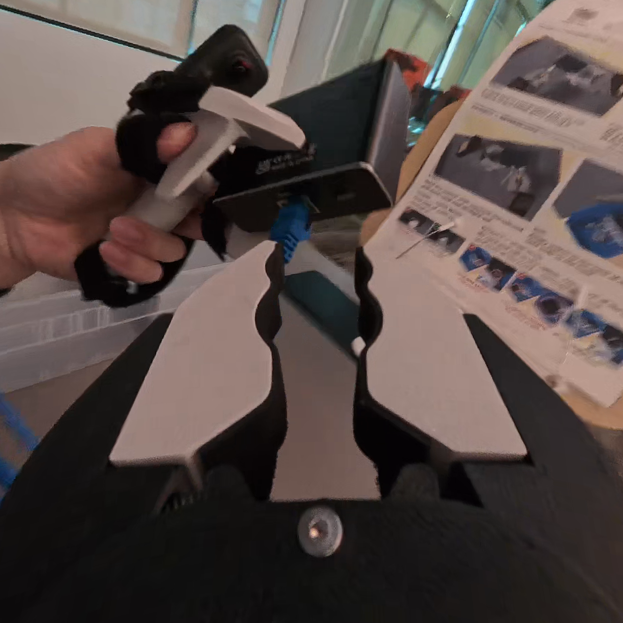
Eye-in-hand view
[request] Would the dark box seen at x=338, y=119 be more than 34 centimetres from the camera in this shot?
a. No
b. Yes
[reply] a. No
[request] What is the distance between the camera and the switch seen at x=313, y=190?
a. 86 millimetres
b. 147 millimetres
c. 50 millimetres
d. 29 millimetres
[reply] b. 147 millimetres
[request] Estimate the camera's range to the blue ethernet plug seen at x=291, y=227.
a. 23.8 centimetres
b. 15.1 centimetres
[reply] b. 15.1 centimetres
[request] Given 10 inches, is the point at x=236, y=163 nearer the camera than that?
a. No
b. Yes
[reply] b. Yes
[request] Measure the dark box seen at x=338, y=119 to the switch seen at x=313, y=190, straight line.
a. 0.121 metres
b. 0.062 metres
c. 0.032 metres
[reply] c. 0.032 metres
